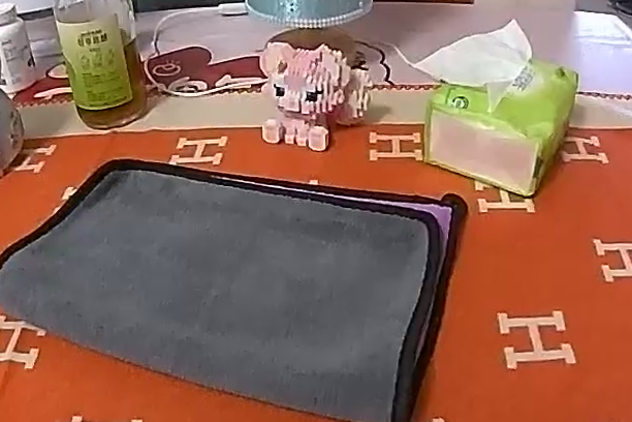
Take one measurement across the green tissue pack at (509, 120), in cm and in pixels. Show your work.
Real size ≈ 11.1 cm
Edge pixels: (432, 95), (562, 138)
Size in pixels = √((562 − 432)² + (138 − 95)²) = 137 px
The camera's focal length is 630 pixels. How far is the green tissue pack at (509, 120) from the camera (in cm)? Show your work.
Distance = focal length × real size ÷ size in pixels = 630 × 11.1 ÷ 137 = 51.0 cm
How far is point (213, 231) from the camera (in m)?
0.453
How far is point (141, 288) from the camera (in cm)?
41.0
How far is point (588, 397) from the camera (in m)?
0.354
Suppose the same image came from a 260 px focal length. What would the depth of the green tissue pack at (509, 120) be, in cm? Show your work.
Distance = focal length × real size ÷ size in pixels = 260 × 11.1 ÷ 137 = 21.1 cm
